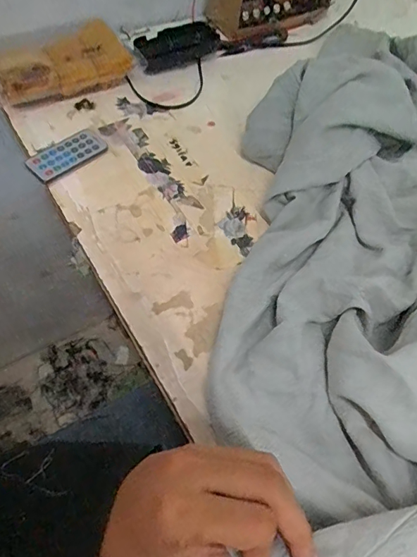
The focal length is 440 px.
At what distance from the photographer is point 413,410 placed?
0.299 meters

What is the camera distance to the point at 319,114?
1.377 feet

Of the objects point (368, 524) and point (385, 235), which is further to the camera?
point (385, 235)

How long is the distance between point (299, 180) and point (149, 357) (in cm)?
21.6

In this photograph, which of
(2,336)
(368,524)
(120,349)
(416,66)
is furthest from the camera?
(120,349)

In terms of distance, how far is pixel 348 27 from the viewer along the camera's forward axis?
61.9 cm

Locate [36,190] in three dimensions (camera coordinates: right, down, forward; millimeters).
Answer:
(-293, -151, 746)

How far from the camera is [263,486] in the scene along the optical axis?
8.42 inches

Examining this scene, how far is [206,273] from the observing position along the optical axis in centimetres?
41.1

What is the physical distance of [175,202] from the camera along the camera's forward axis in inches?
17.69

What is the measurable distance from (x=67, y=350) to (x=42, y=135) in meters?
0.759

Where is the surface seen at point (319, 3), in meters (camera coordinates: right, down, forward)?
(0.159, -0.394, 0.628)

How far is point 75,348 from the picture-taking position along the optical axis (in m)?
1.132

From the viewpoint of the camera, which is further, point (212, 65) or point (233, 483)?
point (212, 65)

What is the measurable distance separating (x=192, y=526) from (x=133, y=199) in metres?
0.321

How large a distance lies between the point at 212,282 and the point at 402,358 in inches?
6.84

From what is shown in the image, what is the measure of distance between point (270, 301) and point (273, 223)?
9.2 centimetres

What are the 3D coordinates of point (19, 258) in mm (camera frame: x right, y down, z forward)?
(-362, -38, 837)

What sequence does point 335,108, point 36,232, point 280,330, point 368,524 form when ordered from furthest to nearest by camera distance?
point 36,232 → point 335,108 → point 280,330 → point 368,524

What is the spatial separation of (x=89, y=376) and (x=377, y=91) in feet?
2.961

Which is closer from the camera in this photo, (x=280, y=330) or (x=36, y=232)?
(x=280, y=330)

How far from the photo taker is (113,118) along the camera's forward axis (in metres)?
0.500

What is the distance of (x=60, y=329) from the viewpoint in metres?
1.112
